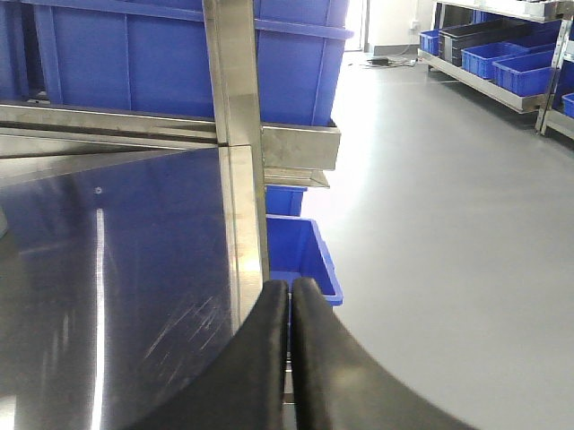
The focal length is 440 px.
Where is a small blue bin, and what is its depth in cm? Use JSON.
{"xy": [525, 75], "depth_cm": 279.5}
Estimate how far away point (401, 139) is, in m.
2.85
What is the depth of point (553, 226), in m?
1.88
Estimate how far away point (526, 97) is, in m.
2.83
